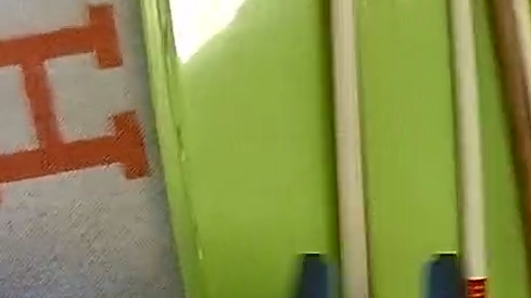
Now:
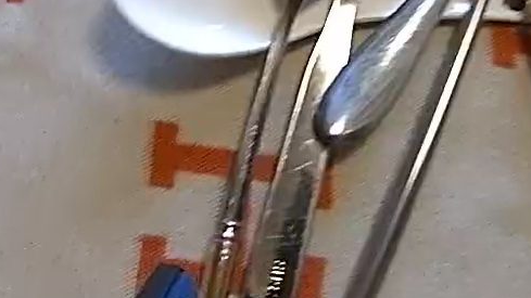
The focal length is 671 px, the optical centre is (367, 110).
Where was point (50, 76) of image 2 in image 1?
out of view
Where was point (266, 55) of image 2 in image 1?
out of view
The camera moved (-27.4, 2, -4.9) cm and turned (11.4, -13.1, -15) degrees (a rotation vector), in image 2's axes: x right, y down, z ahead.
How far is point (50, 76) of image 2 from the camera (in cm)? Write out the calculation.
In image 1: out of view, so can't triangulate
Depth by eye: about 15.9 cm
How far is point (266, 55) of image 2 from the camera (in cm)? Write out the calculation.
In image 1: out of view, so can't triangulate
Depth by eye: about 16.4 cm
